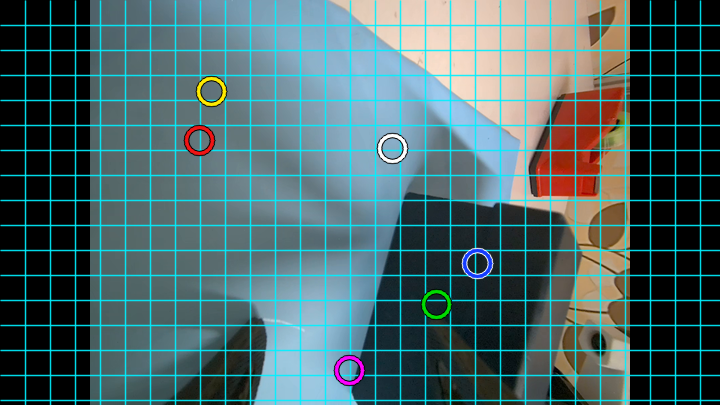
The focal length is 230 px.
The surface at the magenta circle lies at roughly 139 mm from the camera.
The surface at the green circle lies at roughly 122 mm from the camera.
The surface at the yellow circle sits 72 mm from the camera.
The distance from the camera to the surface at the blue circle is 115 mm.
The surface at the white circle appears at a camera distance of 132 mm.
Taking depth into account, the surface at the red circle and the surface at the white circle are 95 mm apart.
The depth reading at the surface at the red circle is 72 mm.
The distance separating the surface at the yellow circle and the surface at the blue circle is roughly 131 mm.
